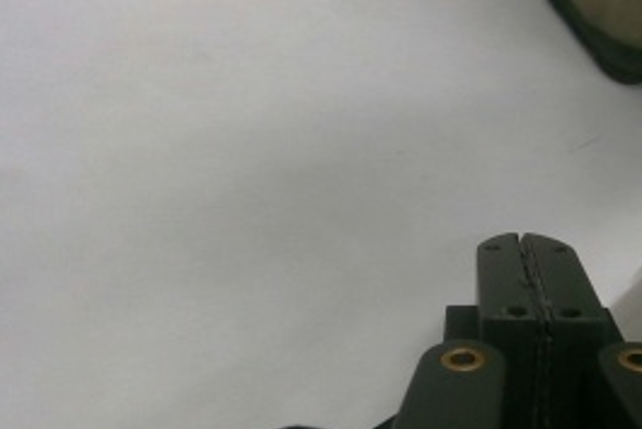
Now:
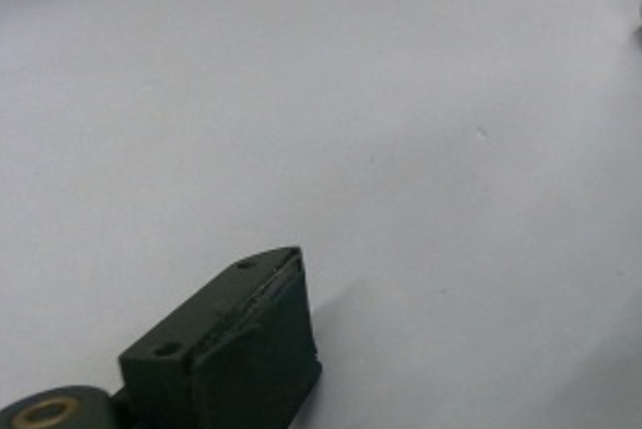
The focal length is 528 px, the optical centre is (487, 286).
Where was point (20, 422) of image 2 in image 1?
on the gripper
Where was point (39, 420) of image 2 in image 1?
on the gripper
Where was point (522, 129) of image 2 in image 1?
out of view
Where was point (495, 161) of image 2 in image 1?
out of view
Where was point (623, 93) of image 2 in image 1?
out of view
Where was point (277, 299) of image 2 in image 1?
on the gripper
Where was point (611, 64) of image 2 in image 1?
out of view
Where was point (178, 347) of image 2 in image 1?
on the gripper
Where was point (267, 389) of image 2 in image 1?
on the gripper
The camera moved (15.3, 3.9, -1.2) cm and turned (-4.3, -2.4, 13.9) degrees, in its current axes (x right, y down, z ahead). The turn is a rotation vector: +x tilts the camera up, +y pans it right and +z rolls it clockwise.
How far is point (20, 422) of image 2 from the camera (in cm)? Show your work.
In image 1: it moves with the camera, so can't triangulate
Depth ~ 5.8 cm
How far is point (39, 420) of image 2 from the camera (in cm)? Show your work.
In image 1: it moves with the camera, so can't triangulate
Depth ~ 5.9 cm
